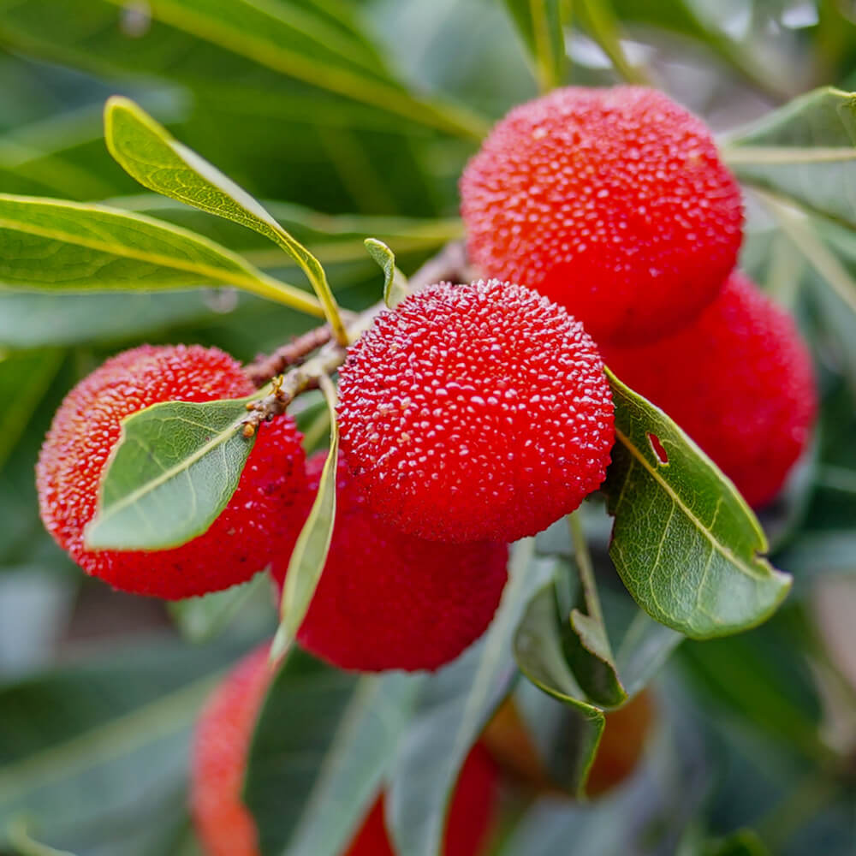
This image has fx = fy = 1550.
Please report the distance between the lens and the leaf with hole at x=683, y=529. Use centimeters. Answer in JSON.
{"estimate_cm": 13.5}
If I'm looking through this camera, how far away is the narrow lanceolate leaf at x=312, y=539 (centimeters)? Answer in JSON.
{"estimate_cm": 12.3}
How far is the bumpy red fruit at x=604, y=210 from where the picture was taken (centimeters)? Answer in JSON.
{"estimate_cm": 14.7}
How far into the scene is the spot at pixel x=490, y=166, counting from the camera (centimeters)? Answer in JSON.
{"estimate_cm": 15.5}
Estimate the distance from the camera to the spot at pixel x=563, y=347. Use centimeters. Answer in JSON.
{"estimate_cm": 13.3}
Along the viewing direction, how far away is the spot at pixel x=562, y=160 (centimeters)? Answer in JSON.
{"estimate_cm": 15.1}
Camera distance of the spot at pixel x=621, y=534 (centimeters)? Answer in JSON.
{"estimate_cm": 14.2}
